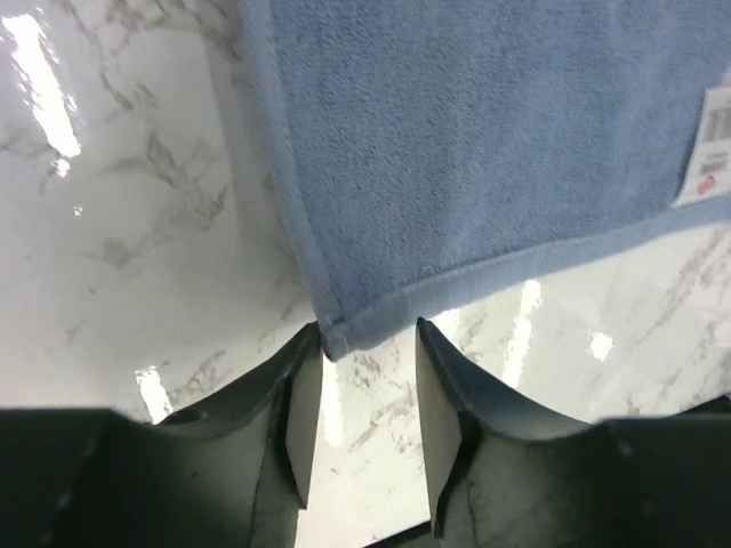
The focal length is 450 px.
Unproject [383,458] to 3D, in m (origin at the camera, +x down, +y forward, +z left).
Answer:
(0.089, 0.218, -0.005)

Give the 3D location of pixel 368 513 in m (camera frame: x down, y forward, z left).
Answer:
(0.127, 0.239, 0.002)

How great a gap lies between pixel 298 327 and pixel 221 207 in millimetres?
52

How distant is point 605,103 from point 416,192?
76 mm

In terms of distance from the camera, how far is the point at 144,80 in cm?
10.4

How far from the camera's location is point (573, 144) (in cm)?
15.6

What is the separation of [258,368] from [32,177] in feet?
0.232

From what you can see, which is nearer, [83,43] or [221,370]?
[83,43]

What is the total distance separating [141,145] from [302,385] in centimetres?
7.2

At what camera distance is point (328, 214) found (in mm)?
133

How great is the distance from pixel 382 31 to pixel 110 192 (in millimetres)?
81

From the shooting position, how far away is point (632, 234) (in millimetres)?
193

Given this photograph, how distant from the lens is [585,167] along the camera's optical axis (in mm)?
163

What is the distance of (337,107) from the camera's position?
0.394 ft

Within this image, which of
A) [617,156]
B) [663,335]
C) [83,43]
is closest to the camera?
[83,43]

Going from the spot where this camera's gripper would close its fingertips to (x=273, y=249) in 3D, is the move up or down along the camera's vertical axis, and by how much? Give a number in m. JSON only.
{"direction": "up", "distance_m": 0.027}

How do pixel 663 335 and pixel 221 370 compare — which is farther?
pixel 663 335

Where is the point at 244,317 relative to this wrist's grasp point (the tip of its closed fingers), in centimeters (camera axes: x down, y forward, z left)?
(-0.5, -0.2, 4.0)

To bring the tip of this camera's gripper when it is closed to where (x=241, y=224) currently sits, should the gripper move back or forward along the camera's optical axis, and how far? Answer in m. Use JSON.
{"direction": "back", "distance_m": 0.018}

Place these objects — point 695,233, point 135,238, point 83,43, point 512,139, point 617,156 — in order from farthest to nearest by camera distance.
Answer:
point 695,233, point 617,156, point 512,139, point 135,238, point 83,43

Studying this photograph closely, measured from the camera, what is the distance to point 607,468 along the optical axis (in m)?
0.034

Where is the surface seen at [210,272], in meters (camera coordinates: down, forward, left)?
(-0.001, 0.135, 0.049)

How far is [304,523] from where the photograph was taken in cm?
22.0

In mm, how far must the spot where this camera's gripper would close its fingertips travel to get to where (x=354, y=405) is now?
56

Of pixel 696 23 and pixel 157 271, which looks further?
pixel 696 23

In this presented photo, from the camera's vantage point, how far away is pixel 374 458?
0.215m

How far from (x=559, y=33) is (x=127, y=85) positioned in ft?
0.398
